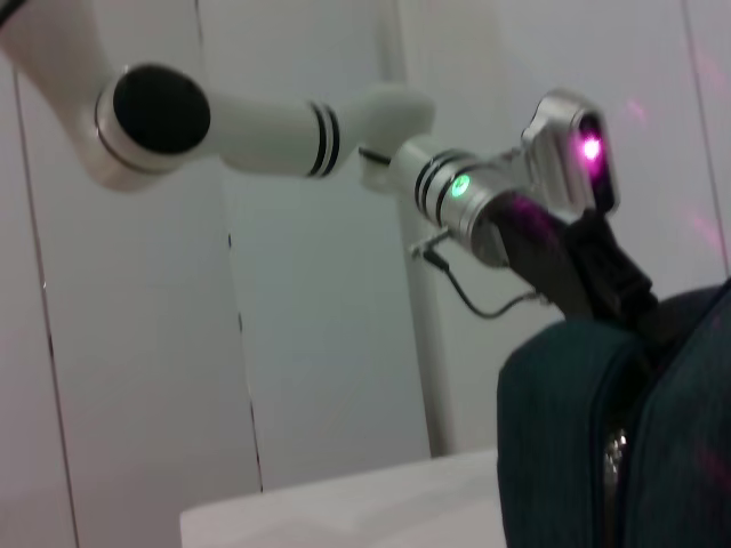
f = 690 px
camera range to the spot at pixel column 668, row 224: 29 in
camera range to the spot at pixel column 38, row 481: 51 in
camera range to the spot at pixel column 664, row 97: 29 in
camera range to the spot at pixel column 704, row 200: 27 in
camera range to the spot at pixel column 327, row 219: 55 in
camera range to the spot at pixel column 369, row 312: 55 in
